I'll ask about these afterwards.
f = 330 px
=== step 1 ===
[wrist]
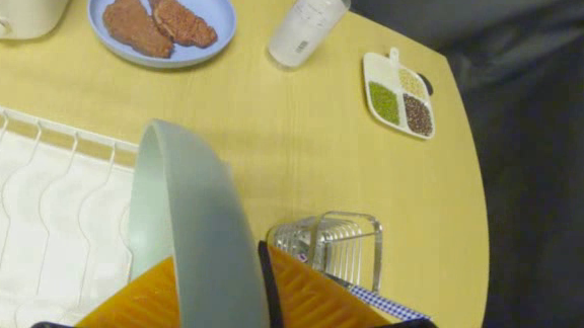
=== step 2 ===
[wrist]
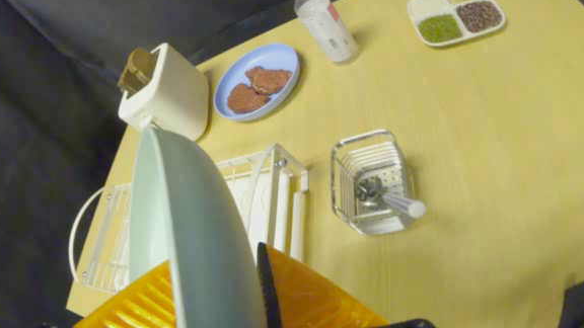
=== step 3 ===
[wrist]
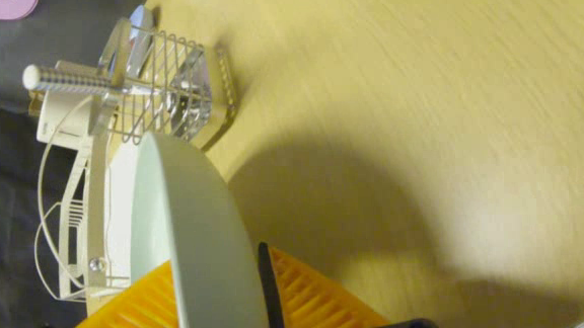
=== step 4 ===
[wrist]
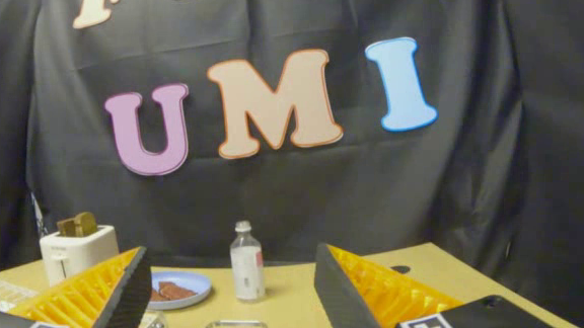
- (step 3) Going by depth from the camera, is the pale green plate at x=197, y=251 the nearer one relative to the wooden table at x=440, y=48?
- yep
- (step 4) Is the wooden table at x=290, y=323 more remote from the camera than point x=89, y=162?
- nope
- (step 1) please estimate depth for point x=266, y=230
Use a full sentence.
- Along the camera's viewing axis, point x=266, y=230 is 35.5 cm out.
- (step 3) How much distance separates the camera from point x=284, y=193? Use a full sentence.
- Point x=284, y=193 has a depth from the camera of 20.4 cm.
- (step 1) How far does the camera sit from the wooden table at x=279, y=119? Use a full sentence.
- In camera coordinates, the wooden table at x=279, y=119 has a depth of 41.7 cm.
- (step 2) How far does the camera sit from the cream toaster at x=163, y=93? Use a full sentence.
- The cream toaster at x=163, y=93 is at a depth of 59.0 cm.
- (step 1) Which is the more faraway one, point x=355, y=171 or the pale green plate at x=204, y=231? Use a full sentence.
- Ranking point x=355, y=171 and the pale green plate at x=204, y=231 by depth, the farther comes out as point x=355, y=171.
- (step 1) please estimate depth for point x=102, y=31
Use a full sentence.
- The z-distance from the camera to point x=102, y=31 is 33.1 cm.
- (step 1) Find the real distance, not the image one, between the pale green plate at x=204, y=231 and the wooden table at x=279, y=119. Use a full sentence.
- The Euclidean distance from the pale green plate at x=204, y=231 to the wooden table at x=279, y=119 measures 33.1 cm.
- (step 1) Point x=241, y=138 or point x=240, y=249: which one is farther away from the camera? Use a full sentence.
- Out of point x=241, y=138 and point x=240, y=249, the one further from the camera is point x=241, y=138.
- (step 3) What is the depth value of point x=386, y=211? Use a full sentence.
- The camera's distance to point x=386, y=211 comes out to 15.1 cm.
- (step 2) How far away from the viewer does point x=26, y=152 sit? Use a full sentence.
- By my estimate, point x=26, y=152 is 75.1 cm from the camera.
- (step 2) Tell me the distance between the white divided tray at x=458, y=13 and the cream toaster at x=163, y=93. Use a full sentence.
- The estimated distance from the cream toaster at x=163, y=93 to the white divided tray at x=458, y=13 is 57.1 cm.
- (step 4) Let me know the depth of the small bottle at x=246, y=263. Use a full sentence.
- The image puts the small bottle at x=246, y=263 at a depth of 60.5 cm.
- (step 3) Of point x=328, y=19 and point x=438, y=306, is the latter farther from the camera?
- nope
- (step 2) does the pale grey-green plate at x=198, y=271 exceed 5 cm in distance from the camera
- yep
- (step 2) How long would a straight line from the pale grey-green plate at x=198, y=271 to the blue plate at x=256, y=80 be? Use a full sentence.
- A straight line from the pale grey-green plate at x=198, y=271 to the blue plate at x=256, y=80 would be 61.6 cm long.
